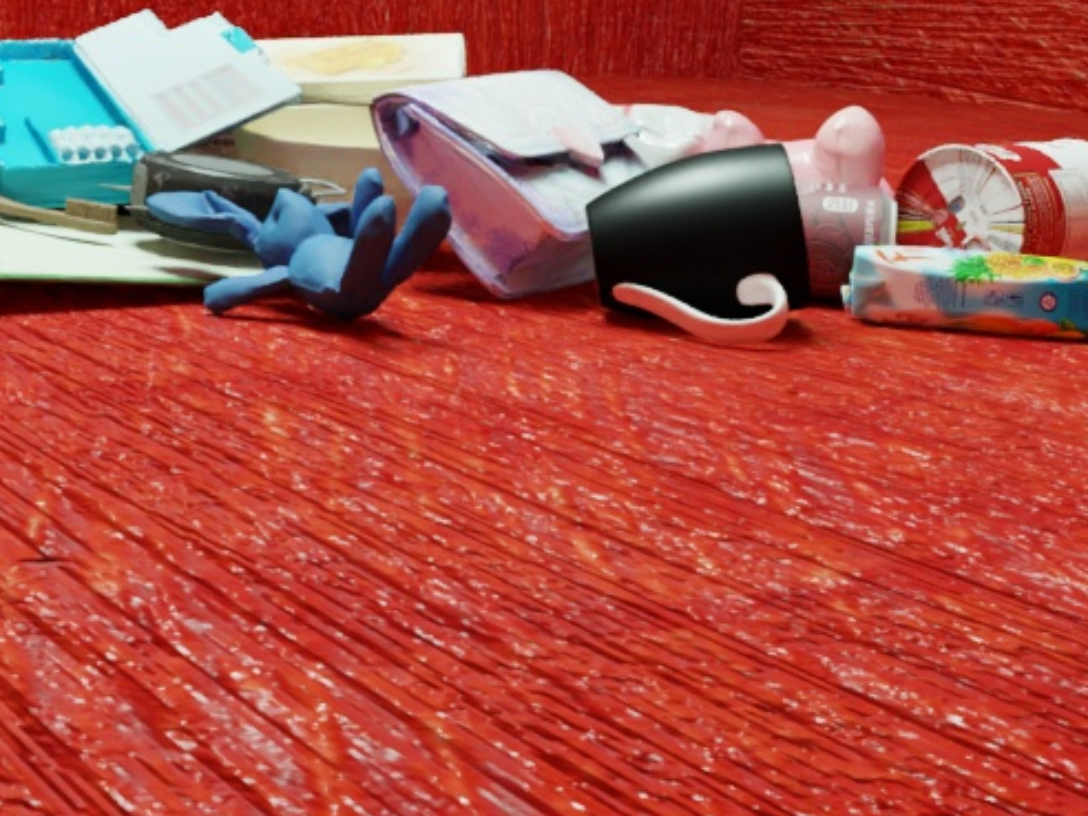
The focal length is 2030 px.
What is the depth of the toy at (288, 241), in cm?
97.0
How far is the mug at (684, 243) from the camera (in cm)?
98.4
